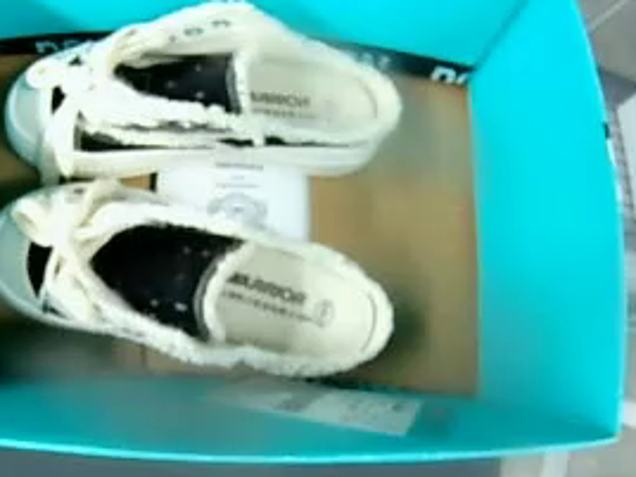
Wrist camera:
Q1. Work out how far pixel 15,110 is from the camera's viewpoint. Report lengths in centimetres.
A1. 27.8

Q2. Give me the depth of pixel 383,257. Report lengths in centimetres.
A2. 36.3

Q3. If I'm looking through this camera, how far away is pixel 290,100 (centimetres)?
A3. 33.7

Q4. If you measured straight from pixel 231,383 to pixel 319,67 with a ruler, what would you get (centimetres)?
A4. 21.9

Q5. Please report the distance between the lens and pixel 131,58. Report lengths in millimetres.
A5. 279

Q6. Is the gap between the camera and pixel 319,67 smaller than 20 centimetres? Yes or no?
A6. No

